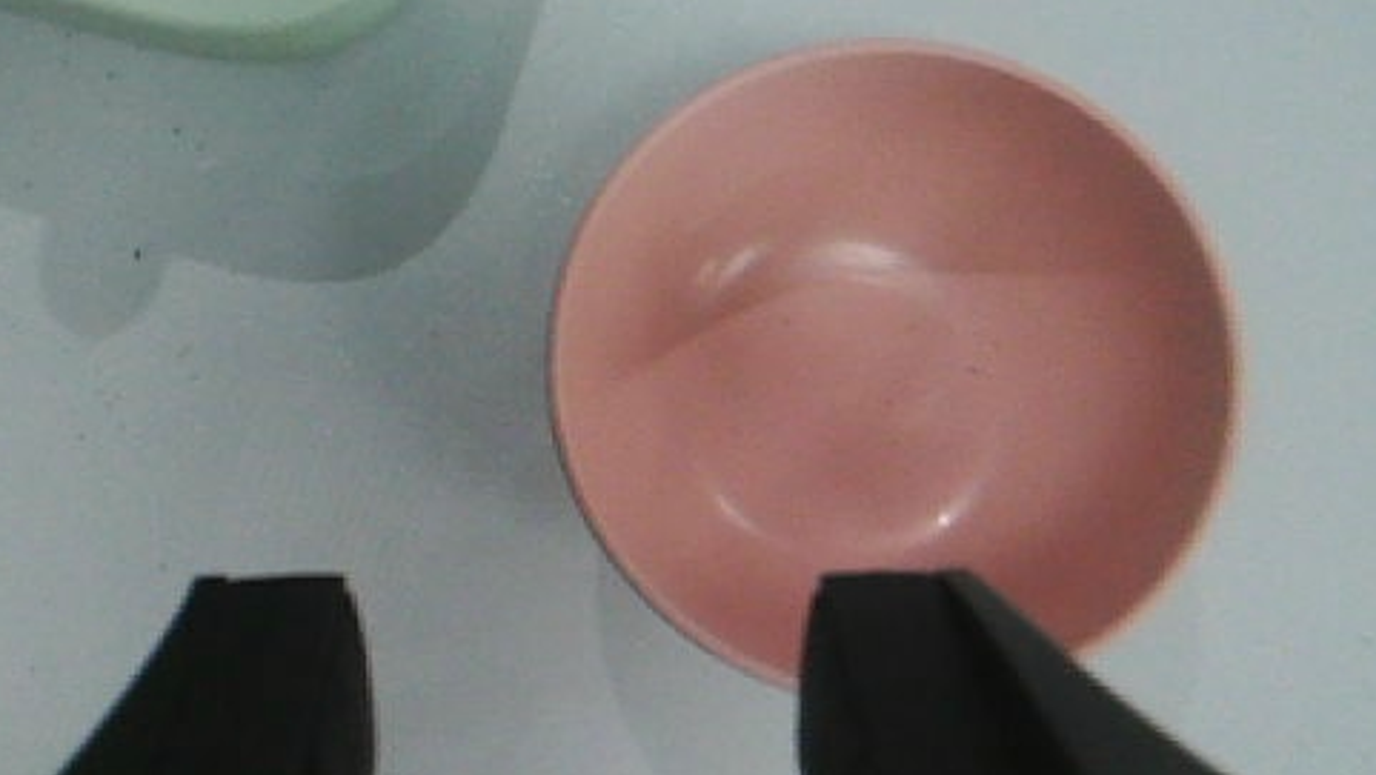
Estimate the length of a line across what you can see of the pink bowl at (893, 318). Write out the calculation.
Real span: about 13.5 cm
Opposite edges: (554, 397), (1224, 311)
Span in pixels = sqrt((1224 - 554)^2 + (397 - 311)^2) = 675 px
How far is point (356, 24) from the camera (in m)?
0.32
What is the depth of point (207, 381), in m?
0.35
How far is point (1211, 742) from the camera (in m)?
0.32
